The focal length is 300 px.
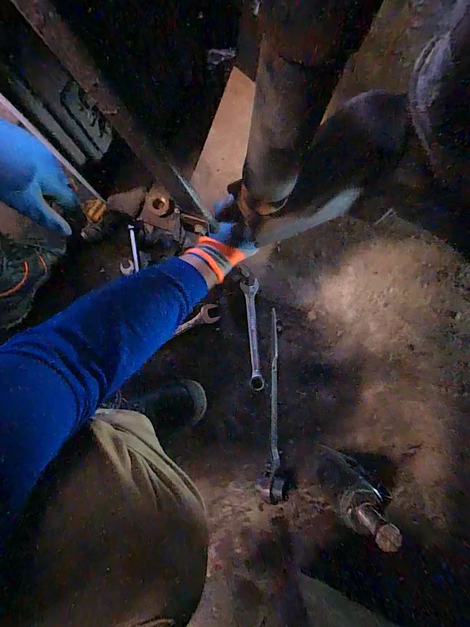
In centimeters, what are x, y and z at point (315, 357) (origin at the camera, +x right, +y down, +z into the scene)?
(17.1, 9.5, 64.0)

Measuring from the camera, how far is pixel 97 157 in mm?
291

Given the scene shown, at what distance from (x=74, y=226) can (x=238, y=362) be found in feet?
1.441

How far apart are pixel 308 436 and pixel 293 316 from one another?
0.816 ft

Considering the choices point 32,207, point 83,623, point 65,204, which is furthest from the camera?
point 65,204

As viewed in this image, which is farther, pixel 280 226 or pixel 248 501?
pixel 248 501

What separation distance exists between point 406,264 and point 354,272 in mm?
116

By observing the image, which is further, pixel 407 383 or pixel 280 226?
pixel 407 383

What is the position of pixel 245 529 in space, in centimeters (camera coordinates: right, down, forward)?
(2.0, 41.4, 57.6)

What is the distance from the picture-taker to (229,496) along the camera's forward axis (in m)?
0.586

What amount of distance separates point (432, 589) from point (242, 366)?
0.464m

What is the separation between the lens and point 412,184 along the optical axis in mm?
356

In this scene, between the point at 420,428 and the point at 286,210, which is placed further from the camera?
the point at 420,428

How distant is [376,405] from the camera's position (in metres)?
0.631

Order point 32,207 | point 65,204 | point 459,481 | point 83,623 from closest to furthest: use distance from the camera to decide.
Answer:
point 83,623, point 32,207, point 65,204, point 459,481

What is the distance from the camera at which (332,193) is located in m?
0.382

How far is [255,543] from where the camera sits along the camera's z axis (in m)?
0.575

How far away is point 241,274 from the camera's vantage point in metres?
0.650

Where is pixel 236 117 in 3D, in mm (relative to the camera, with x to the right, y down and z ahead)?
(2, -465, 712)

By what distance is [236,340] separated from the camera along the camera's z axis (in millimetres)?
645

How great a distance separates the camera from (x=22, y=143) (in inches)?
12.82

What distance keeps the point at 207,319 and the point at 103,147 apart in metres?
0.406

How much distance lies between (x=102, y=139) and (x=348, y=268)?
0.546 meters
